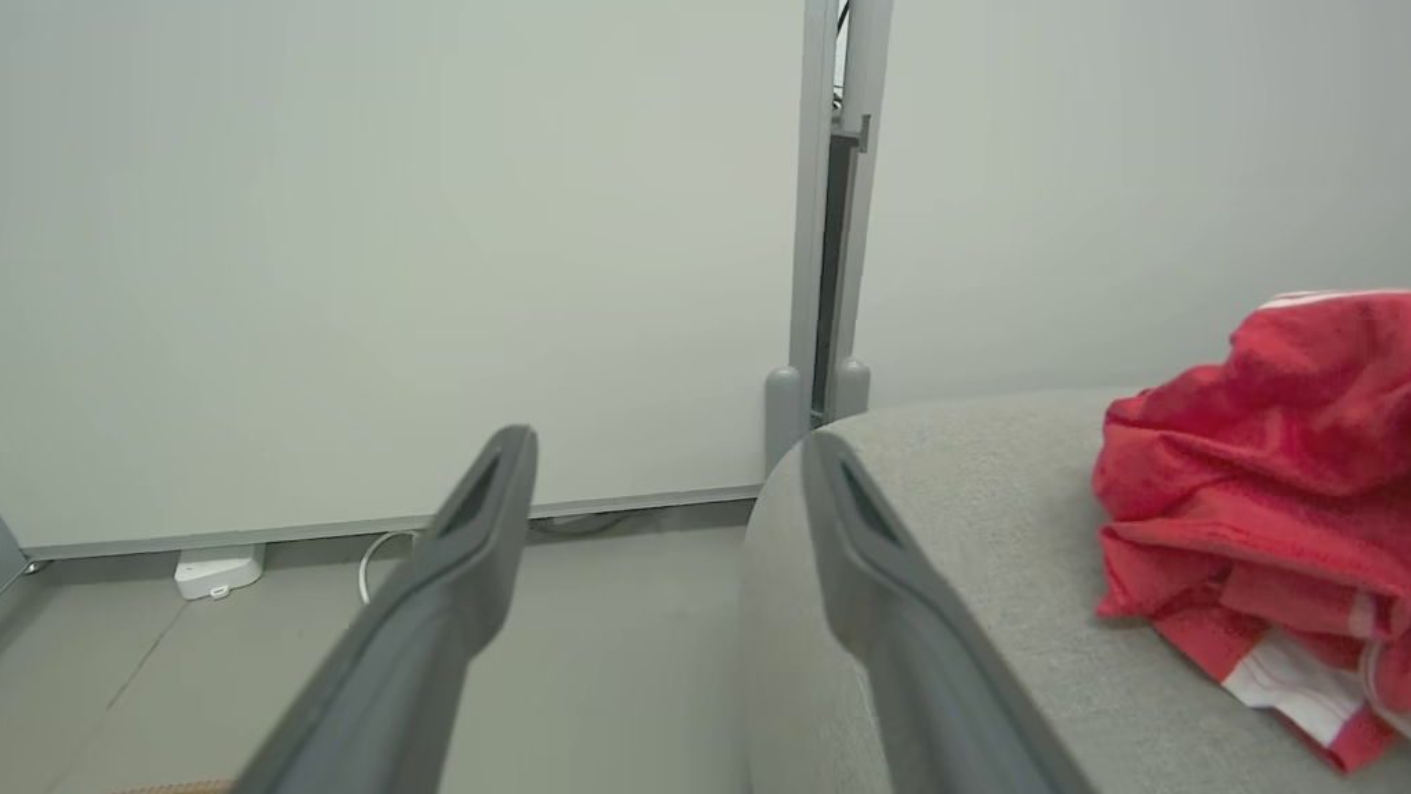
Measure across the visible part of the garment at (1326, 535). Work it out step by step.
Physical span: about 15.8 cm
Endpoints: (1326, 292), (1326, 756)
Apparent span = 756 - 292 = 464 px
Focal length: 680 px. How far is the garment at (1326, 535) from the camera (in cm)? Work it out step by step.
Distance from the camera = focal length * physical span / apparent span = 680 * 15.8 / 464 = 23.2 cm
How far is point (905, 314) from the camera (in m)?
0.738
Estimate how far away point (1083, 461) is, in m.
0.375
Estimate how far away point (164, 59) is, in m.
0.554
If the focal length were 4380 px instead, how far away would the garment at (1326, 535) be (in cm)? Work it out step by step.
Distance from the camera = focal length * physical span / apparent span = 4380 * 15.8 / 464 = 149.1 cm
